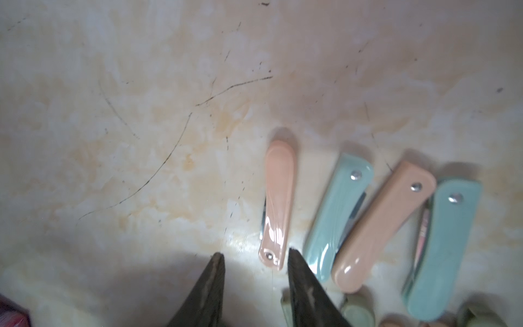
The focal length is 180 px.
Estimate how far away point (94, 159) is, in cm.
19.6
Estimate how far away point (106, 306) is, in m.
0.24
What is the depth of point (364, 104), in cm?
12.0
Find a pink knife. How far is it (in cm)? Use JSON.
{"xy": [278, 198], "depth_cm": 14.3}
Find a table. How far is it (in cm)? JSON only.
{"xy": [142, 113], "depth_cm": 16.8}
